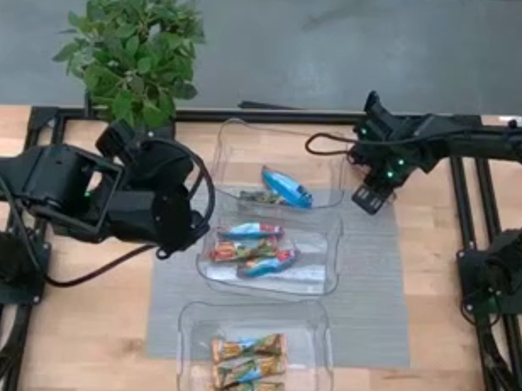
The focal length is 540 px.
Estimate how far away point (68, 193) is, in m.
0.53
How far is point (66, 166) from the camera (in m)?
0.53
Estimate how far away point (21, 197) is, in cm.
52.5
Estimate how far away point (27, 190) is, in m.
0.52
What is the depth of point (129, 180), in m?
0.62
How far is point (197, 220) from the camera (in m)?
0.66
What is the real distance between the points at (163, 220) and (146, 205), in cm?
2.9
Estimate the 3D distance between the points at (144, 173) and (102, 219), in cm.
10.1
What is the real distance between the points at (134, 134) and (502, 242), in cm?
64.3
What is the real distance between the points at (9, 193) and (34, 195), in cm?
3.7
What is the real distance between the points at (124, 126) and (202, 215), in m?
0.15
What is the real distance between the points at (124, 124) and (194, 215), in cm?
14.3
